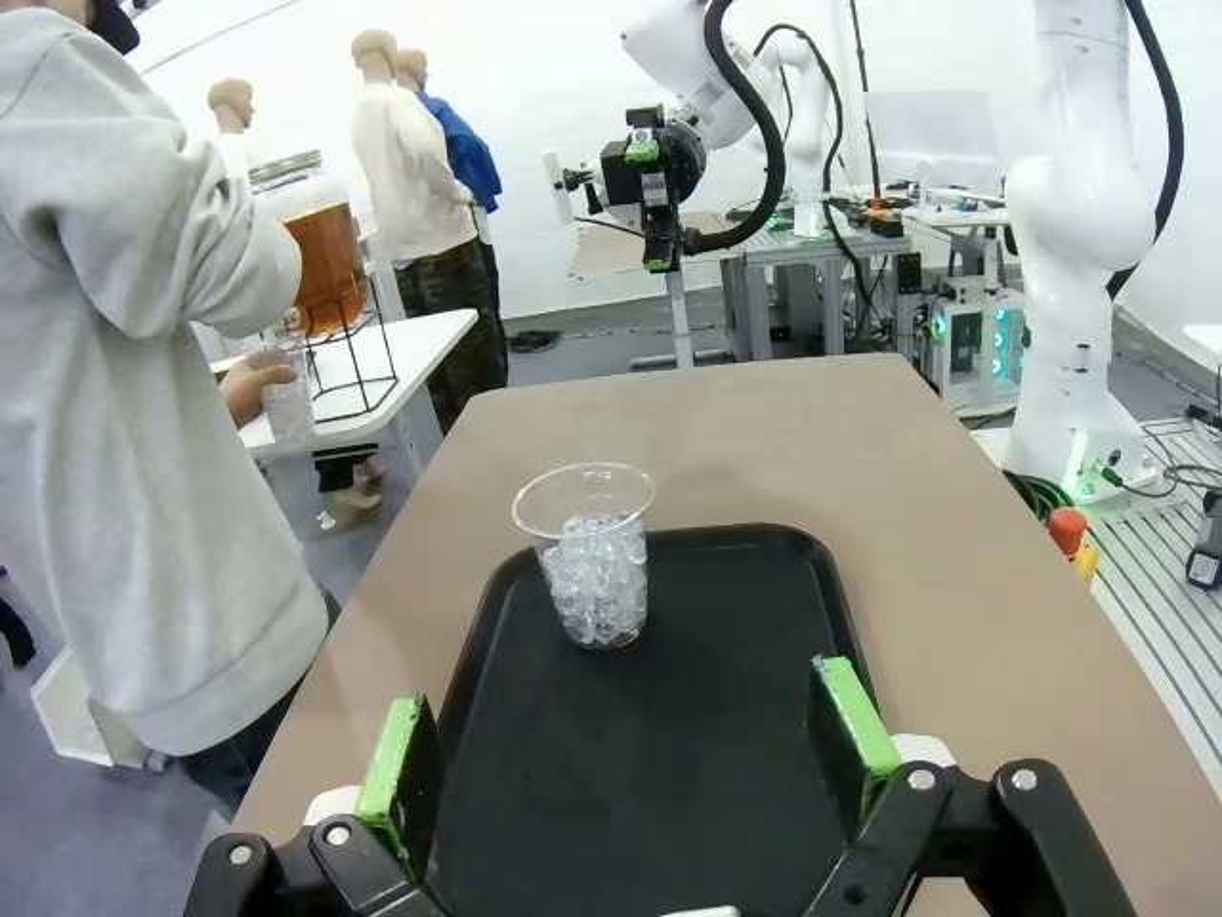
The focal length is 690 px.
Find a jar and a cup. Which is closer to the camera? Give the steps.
Jar: at (308, 199), depth ≈ 82.3 cm
Cup: at (579, 511), depth ≈ 47.7 cm
Compare the depths: 47.7 < 82.3
Answer: cup
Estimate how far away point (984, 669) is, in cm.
38.8
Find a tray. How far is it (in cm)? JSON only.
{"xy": [631, 782], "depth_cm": 36.7}
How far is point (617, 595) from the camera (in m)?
0.449
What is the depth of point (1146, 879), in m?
0.227
